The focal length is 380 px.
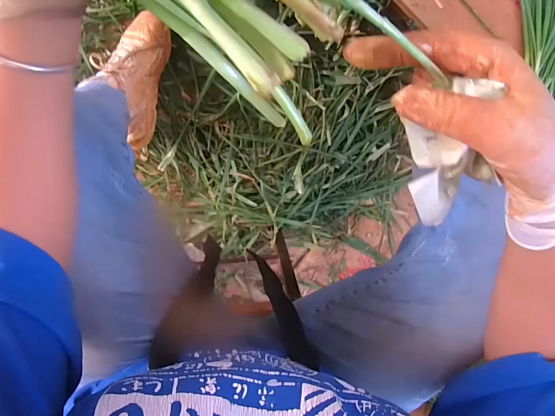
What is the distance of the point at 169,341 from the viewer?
1.105 feet

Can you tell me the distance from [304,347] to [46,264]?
242 millimetres

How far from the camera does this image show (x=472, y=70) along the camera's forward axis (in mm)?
155

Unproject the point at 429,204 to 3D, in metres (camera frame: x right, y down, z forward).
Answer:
(0.081, -0.001, 0.188)

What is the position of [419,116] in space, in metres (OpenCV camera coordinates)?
(0.064, -0.039, 0.155)

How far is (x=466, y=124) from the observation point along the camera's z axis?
5.76 inches

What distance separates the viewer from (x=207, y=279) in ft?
1.343

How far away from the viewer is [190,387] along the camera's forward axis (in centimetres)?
20.3

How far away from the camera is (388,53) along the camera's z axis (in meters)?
0.172

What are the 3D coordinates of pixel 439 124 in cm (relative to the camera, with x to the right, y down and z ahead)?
(7.3, -3.5, 15.3)

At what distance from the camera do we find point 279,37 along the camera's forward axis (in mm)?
142

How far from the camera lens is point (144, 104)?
0.612 metres

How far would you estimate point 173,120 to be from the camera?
2.266 feet
